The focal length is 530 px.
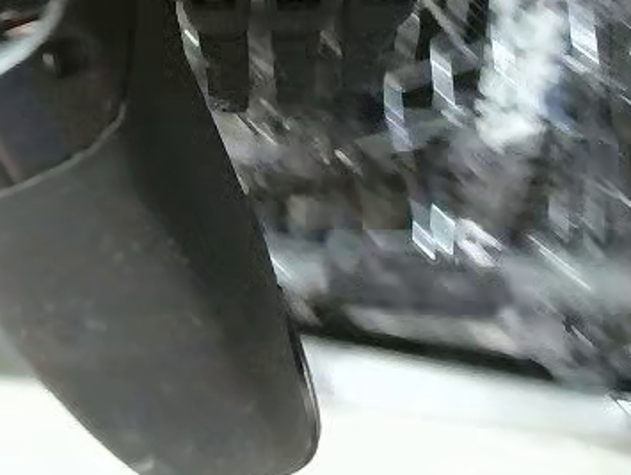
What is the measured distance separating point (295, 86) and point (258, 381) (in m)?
0.084

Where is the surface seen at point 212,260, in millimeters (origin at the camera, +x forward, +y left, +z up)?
(70, 14, -3)

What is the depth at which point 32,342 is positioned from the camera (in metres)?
0.067

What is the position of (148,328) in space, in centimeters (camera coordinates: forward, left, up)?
(6.9, 2.2, -1.2)

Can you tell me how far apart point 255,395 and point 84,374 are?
0.085 feet

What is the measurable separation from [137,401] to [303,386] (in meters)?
0.031

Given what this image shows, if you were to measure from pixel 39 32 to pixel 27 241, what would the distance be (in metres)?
0.023

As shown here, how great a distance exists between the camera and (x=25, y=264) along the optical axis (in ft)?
0.189

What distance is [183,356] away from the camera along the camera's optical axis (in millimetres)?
74

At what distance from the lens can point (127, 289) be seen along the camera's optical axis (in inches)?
2.52

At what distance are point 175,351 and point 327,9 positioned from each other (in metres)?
0.071

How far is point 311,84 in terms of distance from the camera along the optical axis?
14.0cm

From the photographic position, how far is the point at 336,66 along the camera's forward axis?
5.14 inches

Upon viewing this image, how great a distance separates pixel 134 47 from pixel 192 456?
6.6 cm

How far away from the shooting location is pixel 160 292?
66 millimetres

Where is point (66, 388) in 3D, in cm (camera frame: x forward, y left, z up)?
(7.4, 3.5, -2.1)

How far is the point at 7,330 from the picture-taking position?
65 millimetres

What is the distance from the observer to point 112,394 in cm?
7.5
